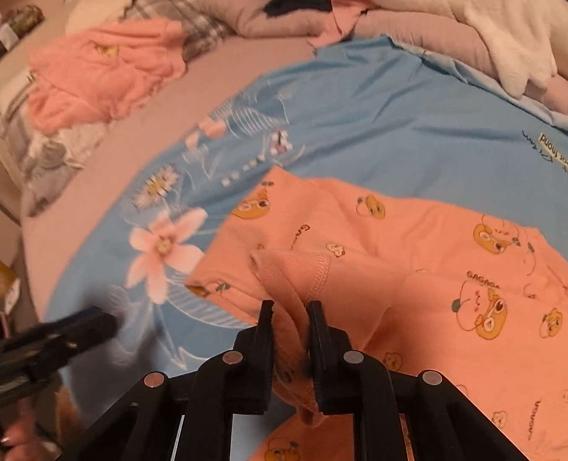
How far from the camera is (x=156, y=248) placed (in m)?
0.241

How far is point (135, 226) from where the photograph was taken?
267 mm

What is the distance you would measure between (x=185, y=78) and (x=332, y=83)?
0.387 m

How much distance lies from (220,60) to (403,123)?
19.45 inches

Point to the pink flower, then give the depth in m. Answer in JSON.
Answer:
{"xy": [163, 244], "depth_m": 0.242}

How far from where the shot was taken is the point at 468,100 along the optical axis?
0.269m

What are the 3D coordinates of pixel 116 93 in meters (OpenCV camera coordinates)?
(-0.400, -0.333, 0.461)

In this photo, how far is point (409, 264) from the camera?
17.5cm

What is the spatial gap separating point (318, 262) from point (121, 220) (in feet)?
0.881

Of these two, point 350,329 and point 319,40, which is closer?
point 350,329

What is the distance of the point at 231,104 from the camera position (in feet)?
1.177

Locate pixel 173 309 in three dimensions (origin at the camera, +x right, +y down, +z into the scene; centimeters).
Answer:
(-9.5, 6.6, 20.0)

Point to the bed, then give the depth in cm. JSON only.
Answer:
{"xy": [191, 76], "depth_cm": 50.7}

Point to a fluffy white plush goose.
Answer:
(481, 9)

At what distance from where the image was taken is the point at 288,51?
45.6 centimetres

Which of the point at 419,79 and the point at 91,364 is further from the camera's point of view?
the point at 419,79

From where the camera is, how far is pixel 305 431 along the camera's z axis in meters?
0.127

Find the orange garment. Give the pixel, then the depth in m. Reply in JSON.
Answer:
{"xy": [439, 256], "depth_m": 0.172}

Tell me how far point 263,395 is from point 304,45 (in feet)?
2.011

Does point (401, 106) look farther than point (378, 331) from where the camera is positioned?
Yes

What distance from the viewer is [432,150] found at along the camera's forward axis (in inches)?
8.98
